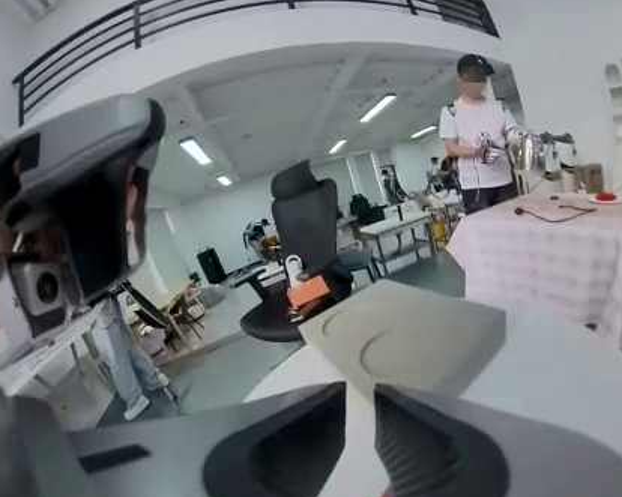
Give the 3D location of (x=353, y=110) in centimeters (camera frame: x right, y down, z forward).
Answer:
(72.4, -271.1, 409.2)

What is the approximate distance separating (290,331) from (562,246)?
1034 millimetres

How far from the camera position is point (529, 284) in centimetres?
53.1

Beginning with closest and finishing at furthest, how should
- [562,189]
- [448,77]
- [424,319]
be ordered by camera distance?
[424,319] → [562,189] → [448,77]

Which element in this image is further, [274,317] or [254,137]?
[254,137]

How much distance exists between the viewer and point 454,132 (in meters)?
1.124

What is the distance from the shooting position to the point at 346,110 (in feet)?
13.249

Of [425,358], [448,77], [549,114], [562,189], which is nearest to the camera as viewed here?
[425,358]

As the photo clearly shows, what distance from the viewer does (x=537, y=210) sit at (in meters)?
0.567

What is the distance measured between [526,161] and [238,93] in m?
3.088

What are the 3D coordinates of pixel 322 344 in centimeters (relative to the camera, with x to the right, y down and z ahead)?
(1.1, 12.4, 27.9)

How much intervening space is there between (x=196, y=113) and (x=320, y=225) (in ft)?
7.827

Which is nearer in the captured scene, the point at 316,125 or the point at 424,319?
the point at 424,319

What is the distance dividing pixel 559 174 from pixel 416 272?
6.316ft

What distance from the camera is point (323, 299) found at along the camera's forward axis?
41.93 inches

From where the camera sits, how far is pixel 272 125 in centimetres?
396.3

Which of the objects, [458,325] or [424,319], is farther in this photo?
[424,319]

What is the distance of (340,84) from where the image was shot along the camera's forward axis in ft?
9.608

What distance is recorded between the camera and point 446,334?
201 mm

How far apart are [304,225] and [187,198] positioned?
5269mm

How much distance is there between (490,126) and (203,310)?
4711 millimetres

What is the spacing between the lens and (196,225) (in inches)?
220.80

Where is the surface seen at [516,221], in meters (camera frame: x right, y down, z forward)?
(0.655, -0.110, 0.554)
